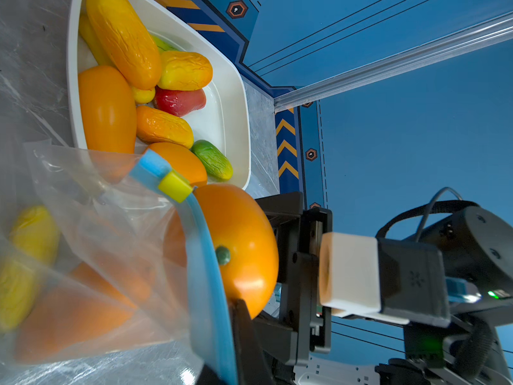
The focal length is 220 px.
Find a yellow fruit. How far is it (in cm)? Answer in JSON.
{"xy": [123, 35], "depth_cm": 26.4}
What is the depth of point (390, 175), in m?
0.692
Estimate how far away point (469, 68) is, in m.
0.585
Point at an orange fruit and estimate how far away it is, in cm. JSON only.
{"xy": [183, 161], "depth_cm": 37.3}
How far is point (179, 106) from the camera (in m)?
0.398
